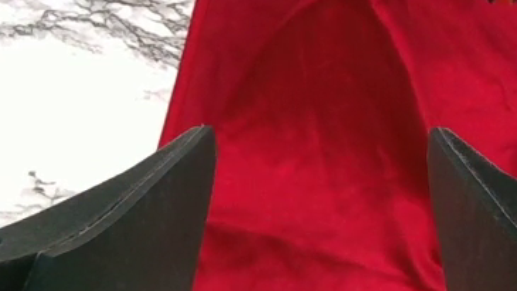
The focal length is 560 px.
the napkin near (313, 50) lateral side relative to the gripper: left
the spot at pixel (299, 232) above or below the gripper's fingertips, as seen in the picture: below
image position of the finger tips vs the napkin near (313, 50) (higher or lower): lower
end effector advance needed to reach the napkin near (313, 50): 178mm
